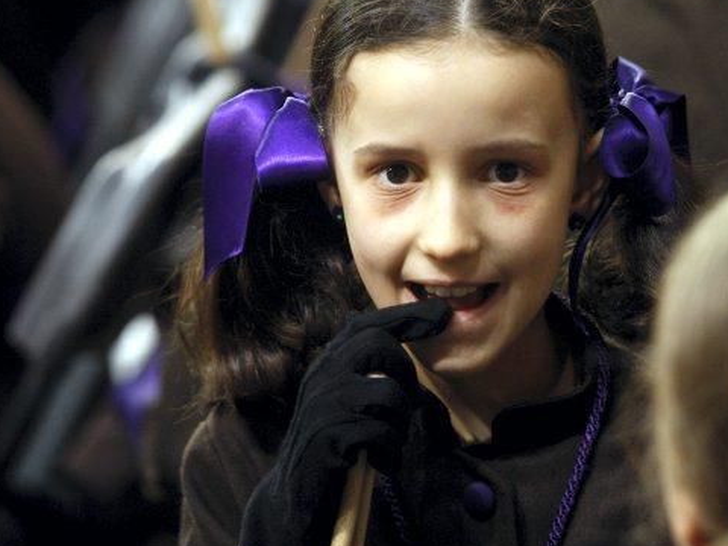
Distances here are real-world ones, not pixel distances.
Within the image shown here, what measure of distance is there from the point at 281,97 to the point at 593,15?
0.87 feet

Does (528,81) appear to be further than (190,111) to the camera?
No

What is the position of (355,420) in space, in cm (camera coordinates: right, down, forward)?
(-1, 10, 242)

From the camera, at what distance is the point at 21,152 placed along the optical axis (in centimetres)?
588

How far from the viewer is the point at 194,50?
7087 mm

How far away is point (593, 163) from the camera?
8.81ft

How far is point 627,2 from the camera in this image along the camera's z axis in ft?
13.0

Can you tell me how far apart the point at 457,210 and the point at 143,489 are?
2944 mm

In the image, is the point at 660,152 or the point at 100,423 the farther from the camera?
the point at 100,423

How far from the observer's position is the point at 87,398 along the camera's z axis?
5566mm

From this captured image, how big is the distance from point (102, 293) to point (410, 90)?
90.7 inches

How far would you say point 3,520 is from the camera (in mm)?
5251

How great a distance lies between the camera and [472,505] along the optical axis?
269 centimetres

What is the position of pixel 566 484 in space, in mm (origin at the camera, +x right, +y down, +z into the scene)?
(152, 158, 2701)

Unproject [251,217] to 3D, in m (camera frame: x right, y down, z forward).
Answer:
(-0.09, -0.04, 2.74)

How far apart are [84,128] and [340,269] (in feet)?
16.7

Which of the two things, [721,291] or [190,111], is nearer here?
[721,291]

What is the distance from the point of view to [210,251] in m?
2.73

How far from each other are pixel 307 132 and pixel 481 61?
216mm

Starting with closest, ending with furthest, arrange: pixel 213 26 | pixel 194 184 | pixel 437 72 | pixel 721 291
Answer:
pixel 721 291 → pixel 437 72 → pixel 194 184 → pixel 213 26

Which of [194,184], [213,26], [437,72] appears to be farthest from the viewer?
[213,26]

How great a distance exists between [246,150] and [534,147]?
29 centimetres

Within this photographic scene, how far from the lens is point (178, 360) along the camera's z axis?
3845 mm
